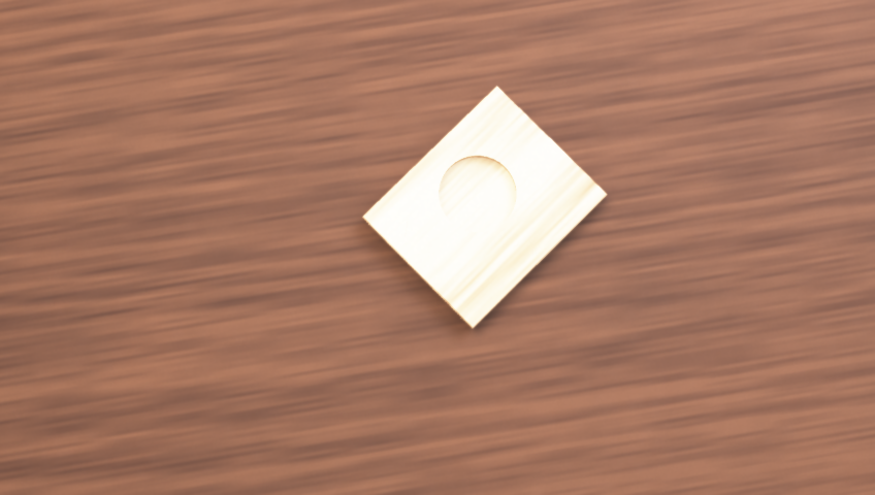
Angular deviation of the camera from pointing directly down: 6°
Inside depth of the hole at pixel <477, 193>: 0.3 centimeters
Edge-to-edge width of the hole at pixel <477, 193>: 3.3 centimeters
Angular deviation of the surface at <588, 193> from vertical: 90°
